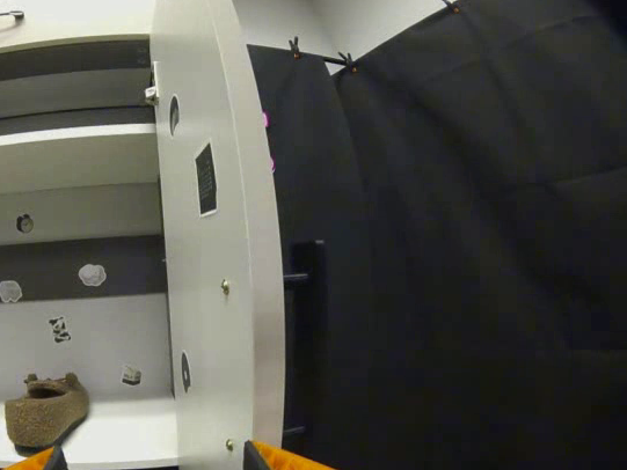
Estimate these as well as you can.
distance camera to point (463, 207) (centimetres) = 98.3
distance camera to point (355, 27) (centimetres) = 156.7
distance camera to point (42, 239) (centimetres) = 59.0
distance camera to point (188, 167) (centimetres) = 26.3
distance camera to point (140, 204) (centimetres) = 70.4
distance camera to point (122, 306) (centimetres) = 65.4
